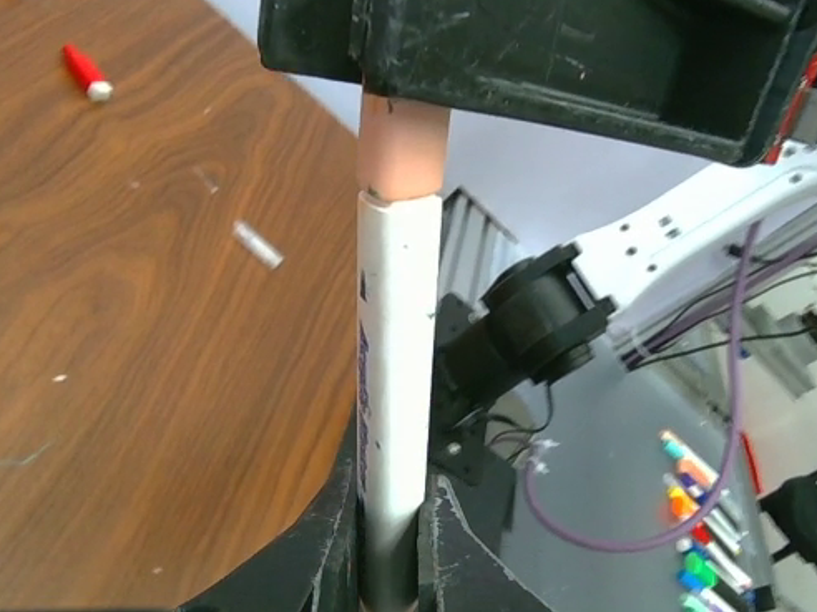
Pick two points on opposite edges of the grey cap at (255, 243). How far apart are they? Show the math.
True size ≈ 4.2 cm
Opposite edges: (235, 225), (278, 264)
Size in pixels = sqrt((278 - 235)^2 + (264 - 225)^2) = 58 px
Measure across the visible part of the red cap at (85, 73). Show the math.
True size ≈ 4.6 cm
Opposite edges: (63, 47), (107, 99)
Size in pixels = sqrt((107 - 63)^2 + (99 - 47)^2) = 68 px
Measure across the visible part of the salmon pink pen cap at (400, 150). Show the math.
True size ≈ 1.2 cm
Opposite edges: (357, 146), (446, 155)
Size in pixels = sqrt((446 - 357)^2 + (155 - 146)^2) = 89 px
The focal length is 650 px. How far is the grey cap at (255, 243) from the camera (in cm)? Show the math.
Distance from the camera = focal length * true size / size in pixels = 650 * 4.2 / 58 = 47.1 cm
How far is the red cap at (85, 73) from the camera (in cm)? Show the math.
Distance from the camera = focal length * true size / size in pixels = 650 * 4.6 / 68 = 44.0 cm
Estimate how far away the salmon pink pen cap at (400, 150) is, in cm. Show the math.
Distance from the camera = focal length * true size / size in pixels = 650 * 1.2 / 89 = 8.8 cm
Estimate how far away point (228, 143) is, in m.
0.521
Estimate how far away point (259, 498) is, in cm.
37.7
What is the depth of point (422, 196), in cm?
9.2
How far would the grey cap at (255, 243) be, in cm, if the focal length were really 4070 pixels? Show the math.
Distance from the camera = focal length * true size / size in pixels = 4070 * 4.2 / 58 = 294.7 cm
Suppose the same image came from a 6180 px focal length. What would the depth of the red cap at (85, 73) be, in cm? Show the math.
Distance from the camera = focal length * true size / size in pixels = 6180 * 4.6 / 68 = 418.1 cm
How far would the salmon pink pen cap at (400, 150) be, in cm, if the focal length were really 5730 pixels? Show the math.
Distance from the camera = focal length * true size / size in pixels = 5730 * 1.2 / 89 = 77.3 cm
